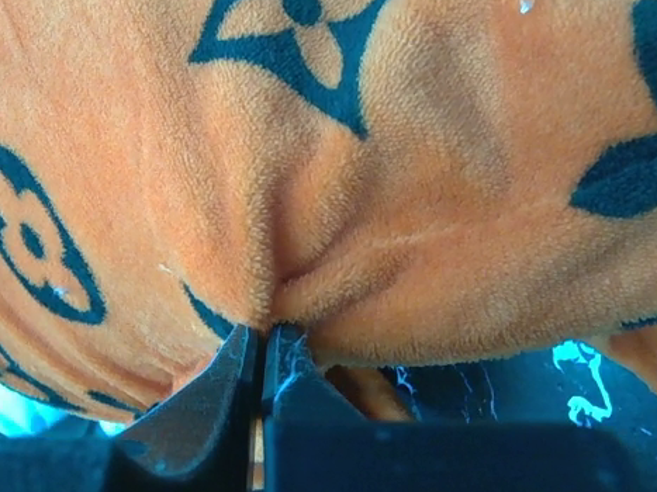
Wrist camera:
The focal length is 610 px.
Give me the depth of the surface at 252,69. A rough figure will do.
13 cm
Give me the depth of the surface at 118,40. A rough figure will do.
14 cm
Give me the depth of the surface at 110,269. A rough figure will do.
18 cm
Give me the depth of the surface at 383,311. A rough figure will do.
14 cm
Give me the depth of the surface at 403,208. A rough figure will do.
13 cm
